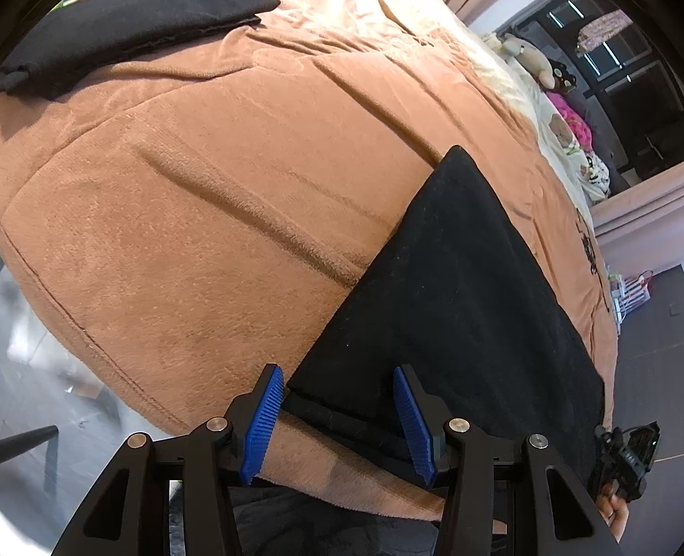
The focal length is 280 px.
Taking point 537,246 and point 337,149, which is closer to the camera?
point 337,149

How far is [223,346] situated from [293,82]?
22.6 cm

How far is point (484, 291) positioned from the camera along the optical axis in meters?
0.187

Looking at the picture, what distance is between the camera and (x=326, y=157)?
18.4cm

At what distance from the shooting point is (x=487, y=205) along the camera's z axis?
21.4cm

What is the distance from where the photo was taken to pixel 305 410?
0.116m

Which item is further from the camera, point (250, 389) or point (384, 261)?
point (384, 261)

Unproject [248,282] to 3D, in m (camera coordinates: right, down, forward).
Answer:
(-0.044, 0.002, 0.126)

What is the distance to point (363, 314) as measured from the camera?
0.141m

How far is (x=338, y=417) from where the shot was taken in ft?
0.396

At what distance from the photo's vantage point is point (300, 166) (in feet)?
0.557

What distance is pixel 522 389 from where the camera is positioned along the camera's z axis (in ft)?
0.595

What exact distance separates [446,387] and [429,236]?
9.6cm

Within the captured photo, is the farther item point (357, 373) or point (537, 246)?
point (537, 246)

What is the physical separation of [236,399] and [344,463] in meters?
0.074

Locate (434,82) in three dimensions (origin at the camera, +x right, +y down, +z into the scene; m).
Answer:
(0.165, -0.349, 0.390)

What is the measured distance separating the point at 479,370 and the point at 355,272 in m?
0.106
